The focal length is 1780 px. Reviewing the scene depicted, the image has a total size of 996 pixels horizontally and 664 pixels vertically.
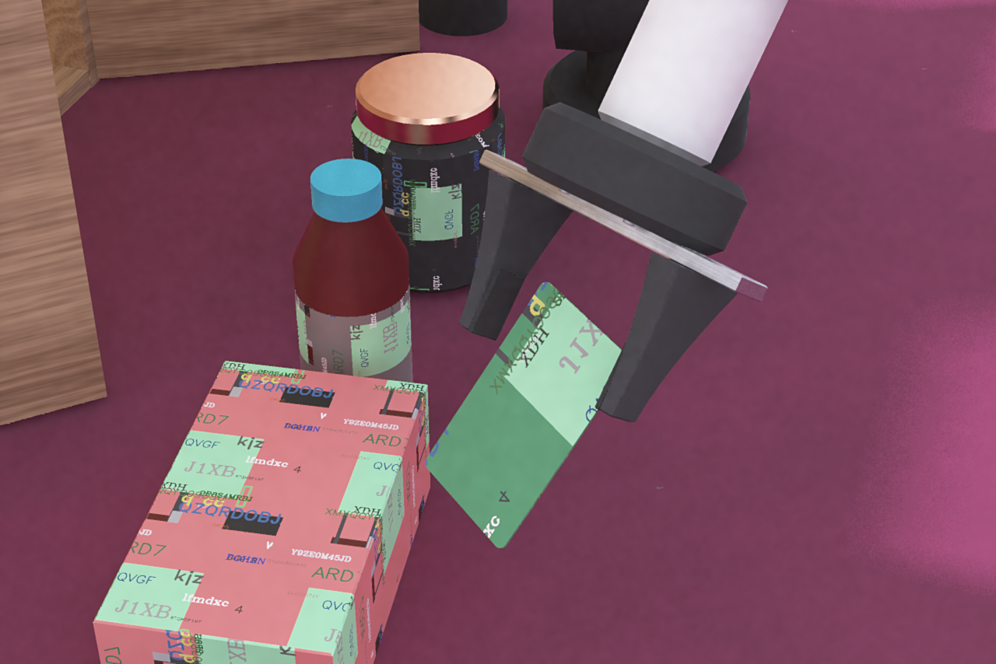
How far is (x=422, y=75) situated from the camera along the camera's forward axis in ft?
2.928

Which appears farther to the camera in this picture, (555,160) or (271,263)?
(271,263)

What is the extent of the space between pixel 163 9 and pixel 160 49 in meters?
0.027

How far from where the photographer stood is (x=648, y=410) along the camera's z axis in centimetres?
84.4

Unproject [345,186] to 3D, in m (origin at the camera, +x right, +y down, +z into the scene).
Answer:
(-0.064, -0.061, 0.748)

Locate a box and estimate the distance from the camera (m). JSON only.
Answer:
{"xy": [276, 525], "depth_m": 0.692}

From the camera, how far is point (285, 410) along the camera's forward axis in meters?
0.749

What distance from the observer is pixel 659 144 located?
0.619 m

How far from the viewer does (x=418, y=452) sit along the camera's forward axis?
2.493 ft

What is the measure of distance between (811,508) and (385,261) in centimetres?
21.8

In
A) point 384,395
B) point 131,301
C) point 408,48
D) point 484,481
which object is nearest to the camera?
point 484,481

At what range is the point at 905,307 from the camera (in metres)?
0.911

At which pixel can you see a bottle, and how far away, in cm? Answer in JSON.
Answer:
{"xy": [352, 279], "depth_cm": 75.8}

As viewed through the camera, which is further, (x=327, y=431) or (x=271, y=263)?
(x=271, y=263)

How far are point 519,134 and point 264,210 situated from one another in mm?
164

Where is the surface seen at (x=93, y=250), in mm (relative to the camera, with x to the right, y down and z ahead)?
(-216, -43, 951)

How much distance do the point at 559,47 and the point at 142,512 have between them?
367 millimetres

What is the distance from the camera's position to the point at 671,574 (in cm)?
75.6

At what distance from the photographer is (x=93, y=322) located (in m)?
0.820
